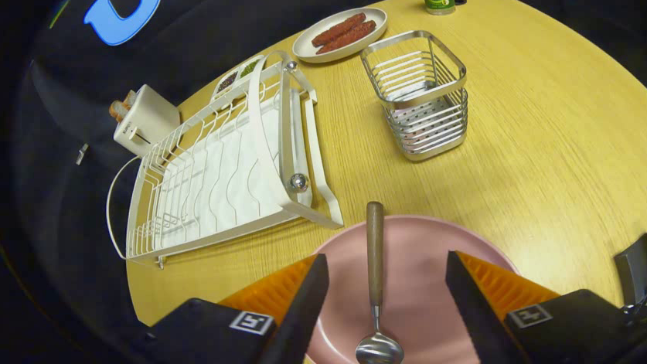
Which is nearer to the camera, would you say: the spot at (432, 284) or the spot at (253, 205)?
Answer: the spot at (432, 284)
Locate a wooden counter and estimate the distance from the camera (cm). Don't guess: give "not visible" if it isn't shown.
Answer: (566, 140), 15.9 cm
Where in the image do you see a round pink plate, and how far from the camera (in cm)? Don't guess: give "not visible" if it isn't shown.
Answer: (419, 302), 18.4 cm
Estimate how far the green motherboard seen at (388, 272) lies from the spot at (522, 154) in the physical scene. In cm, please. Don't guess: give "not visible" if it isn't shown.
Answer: not visible
